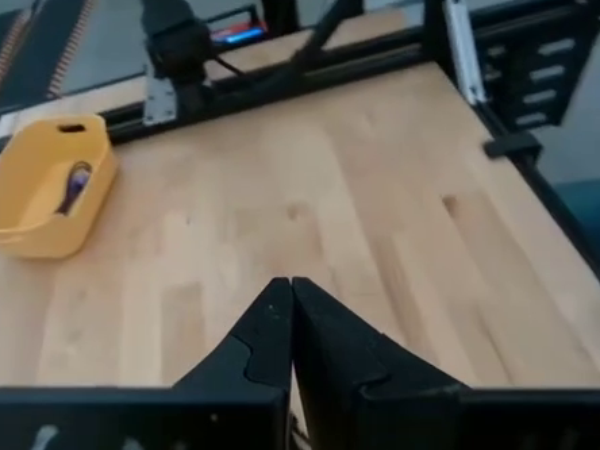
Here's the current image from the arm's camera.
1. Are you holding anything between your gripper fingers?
No, nothing can be seen held between them.
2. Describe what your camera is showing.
Black gripper fingers point out over a light wooden tabletop with a yellow bin at the left and a black metal frame along the far and right edges.
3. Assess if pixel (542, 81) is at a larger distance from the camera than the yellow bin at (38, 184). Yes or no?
yes
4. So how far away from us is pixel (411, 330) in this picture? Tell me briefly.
Roughly 41.3 centimeters from the viewpoint.
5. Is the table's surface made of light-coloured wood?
Yes, it looks like light wood.
